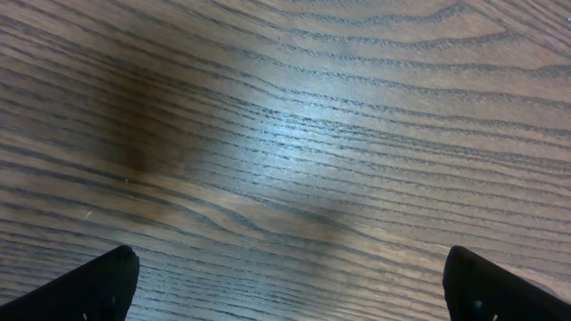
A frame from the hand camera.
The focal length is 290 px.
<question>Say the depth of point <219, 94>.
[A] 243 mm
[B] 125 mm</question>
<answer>B</answer>
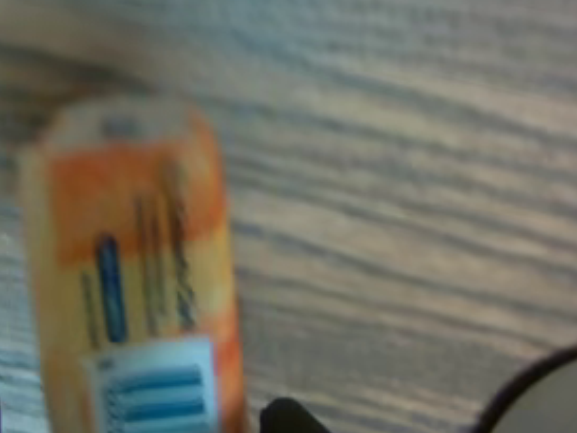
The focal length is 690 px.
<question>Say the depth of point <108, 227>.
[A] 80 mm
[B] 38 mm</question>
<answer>A</answer>
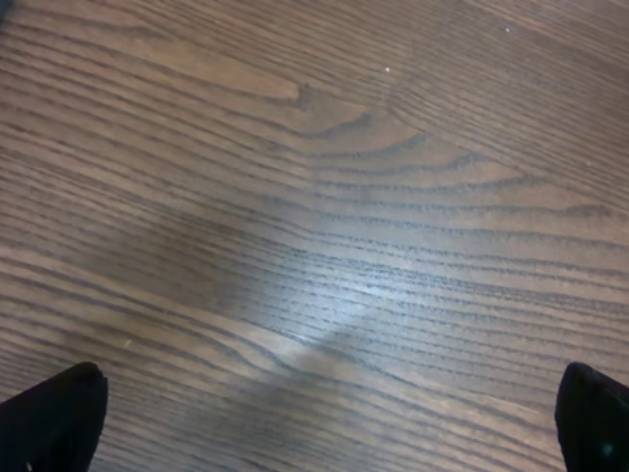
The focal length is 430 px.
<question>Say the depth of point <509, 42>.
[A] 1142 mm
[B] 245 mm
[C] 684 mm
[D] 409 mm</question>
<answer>B</answer>
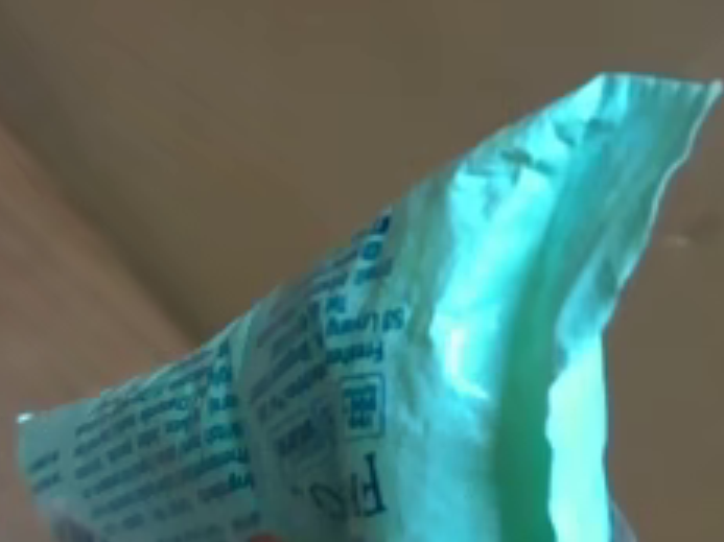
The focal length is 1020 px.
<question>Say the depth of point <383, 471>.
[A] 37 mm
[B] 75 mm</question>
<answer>B</answer>
